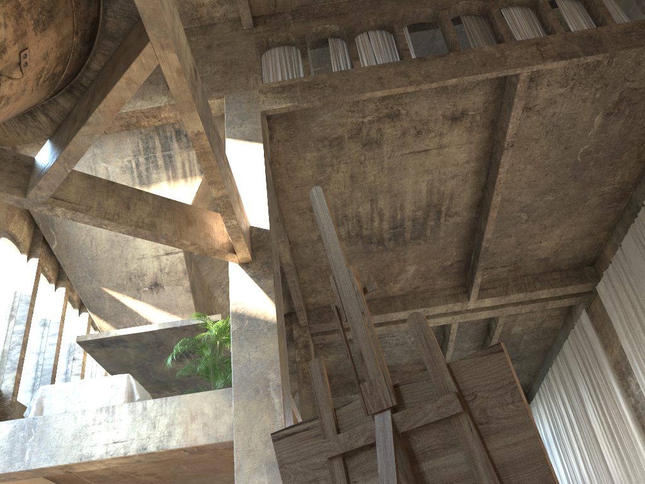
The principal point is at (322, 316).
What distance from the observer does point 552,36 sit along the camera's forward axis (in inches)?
370

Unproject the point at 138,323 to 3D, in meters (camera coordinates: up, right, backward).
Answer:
(-0.13, -3.43, -10.33)

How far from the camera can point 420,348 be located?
52.0 inches

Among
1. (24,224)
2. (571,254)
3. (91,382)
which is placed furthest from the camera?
(571,254)

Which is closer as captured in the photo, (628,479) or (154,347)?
(154,347)

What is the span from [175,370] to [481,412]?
10517mm

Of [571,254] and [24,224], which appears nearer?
[24,224]

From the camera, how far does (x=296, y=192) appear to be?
11756 mm

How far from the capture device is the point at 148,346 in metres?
10.3

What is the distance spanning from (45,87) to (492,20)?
26.4 ft

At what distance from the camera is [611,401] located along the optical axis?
15.2 m

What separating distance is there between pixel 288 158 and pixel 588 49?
5527 mm

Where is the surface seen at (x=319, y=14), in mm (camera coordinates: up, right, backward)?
(5722, -54, -10468)

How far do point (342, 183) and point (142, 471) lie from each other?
684 cm

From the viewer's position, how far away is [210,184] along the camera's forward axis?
6.34 metres

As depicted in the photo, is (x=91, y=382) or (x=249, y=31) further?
(x=249, y=31)

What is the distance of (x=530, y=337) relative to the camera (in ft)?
61.9

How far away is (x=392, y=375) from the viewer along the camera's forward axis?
20304mm

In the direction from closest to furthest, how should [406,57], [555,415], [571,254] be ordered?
[406,57] → [571,254] → [555,415]

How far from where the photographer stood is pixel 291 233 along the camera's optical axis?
12882 mm

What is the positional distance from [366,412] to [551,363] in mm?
20279

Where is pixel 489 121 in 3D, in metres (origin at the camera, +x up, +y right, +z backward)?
(3.77, 3.22, -10.70)

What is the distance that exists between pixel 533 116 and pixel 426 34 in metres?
4.49
